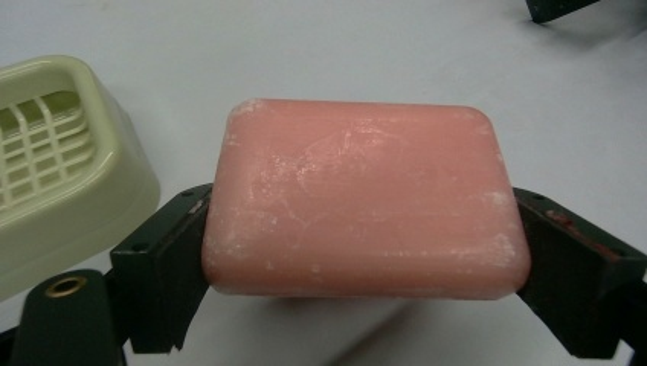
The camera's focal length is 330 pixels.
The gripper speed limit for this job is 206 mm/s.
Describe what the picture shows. A dark gripper holds a pink bar of soap above a pale surface, with a light green slatted soap dish to the left.
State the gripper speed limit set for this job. 206 mm/s
how far away is the dish at pixel (52, 163) from the camera in this shot 134 millimetres.
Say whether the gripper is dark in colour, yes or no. Yes, it is dark.
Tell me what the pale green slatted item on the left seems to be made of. It seems to be made of plastic.
Pick the nearer of the spot at (579, 317) and the spot at (527, 131). The spot at (579, 317).
